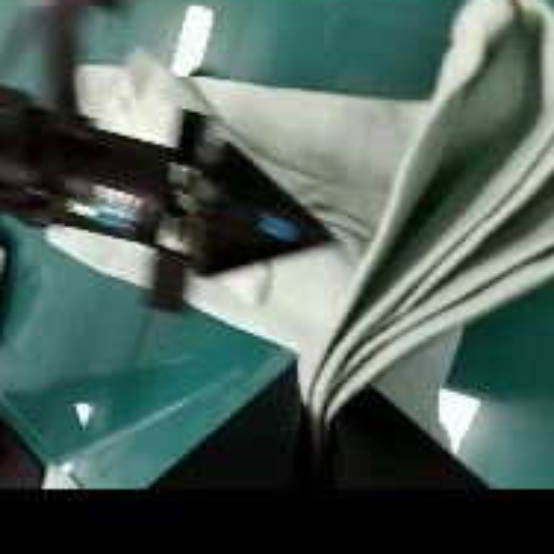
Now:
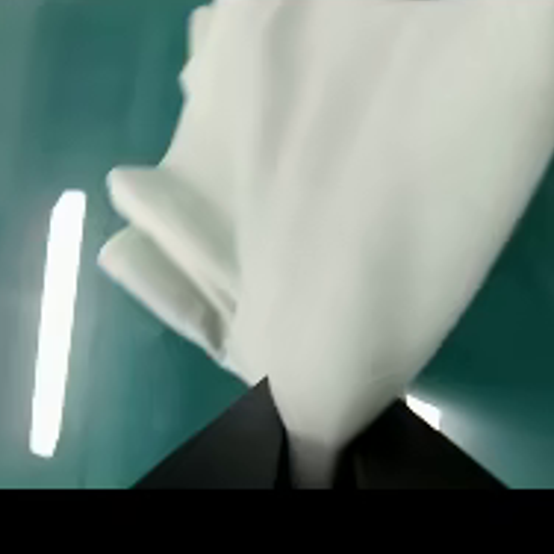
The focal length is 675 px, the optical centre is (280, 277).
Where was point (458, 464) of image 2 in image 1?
on the gripper
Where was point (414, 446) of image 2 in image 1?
on the gripper
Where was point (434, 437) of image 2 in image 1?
on the gripper
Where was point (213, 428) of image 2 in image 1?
on the gripper
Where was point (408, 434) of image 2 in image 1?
on the gripper
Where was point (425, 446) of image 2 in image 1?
on the gripper
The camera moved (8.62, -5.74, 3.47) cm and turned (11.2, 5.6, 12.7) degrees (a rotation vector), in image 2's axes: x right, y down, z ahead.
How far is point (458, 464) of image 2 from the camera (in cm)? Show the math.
Match in image 1: it moves with the camera, so can't triangulate
Depth by eye ≈ 11.0 cm
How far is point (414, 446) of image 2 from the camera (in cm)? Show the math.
Match in image 1: it moves with the camera, so can't triangulate
Depth by eye ≈ 11.5 cm
